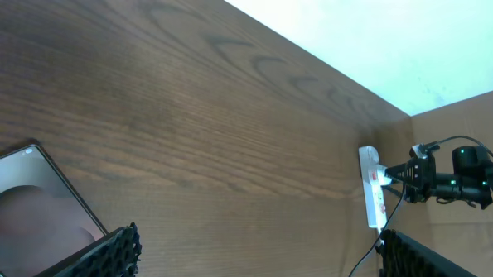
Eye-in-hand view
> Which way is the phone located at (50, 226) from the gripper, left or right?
Left.
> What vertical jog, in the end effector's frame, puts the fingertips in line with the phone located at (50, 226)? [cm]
Down 10.6cm.
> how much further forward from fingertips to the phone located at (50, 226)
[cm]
Approximately 12.5cm.
